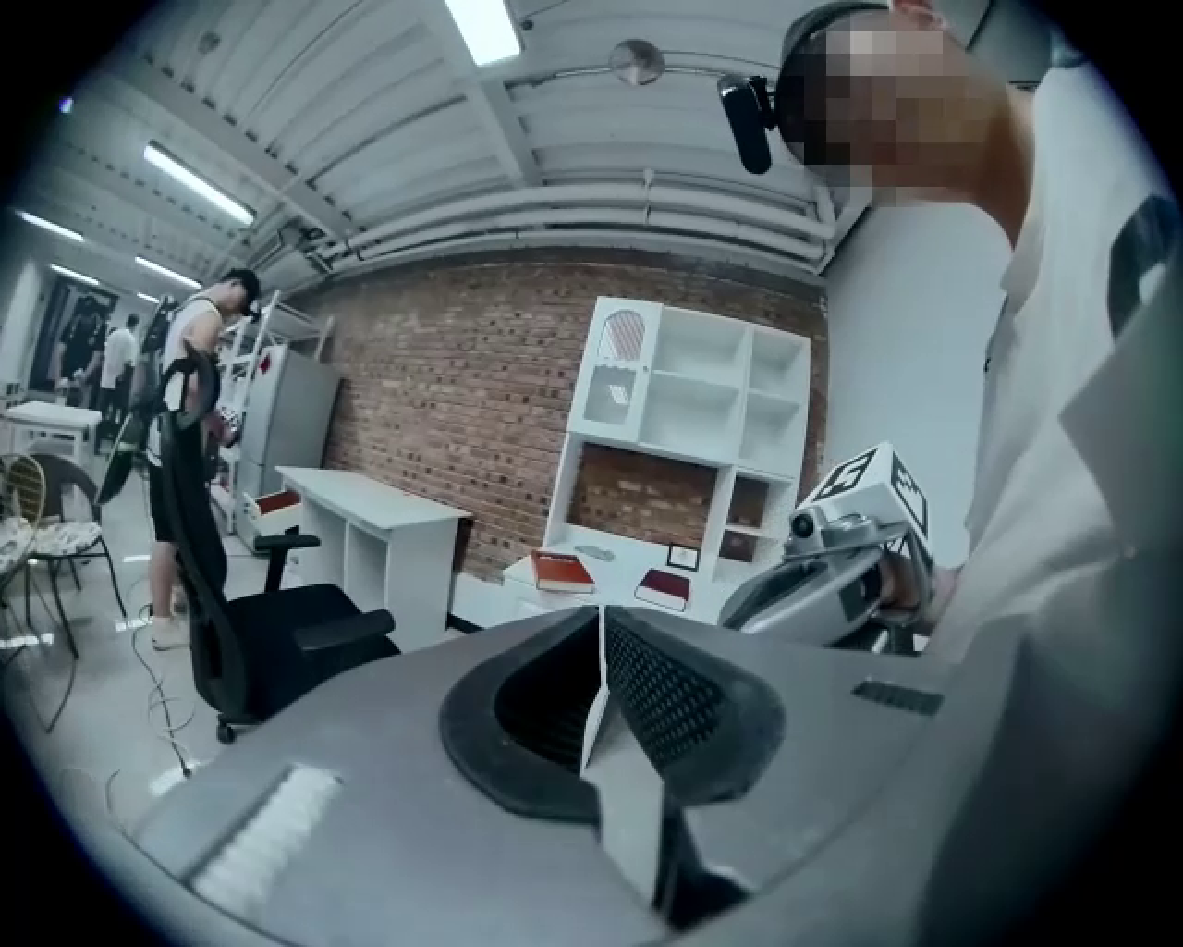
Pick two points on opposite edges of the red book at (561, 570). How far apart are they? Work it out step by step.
Actual size ≈ 17.1 cm
Opposite edges: (535, 569), (589, 573)
Apparent size = √((589 - 535)² + (573 - 569)²) = 54 px
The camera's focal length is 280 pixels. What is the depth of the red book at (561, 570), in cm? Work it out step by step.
Depth = focal length × actual size / apparent size = 280 × 17.1 / 54 = 88.7 cm
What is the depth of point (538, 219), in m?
1.332
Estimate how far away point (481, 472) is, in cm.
157.5
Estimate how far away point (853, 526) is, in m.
0.137
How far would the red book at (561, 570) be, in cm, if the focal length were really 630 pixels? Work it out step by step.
Depth = focal length × actual size / apparent size = 630 × 17.1 / 54 = 199.5 cm
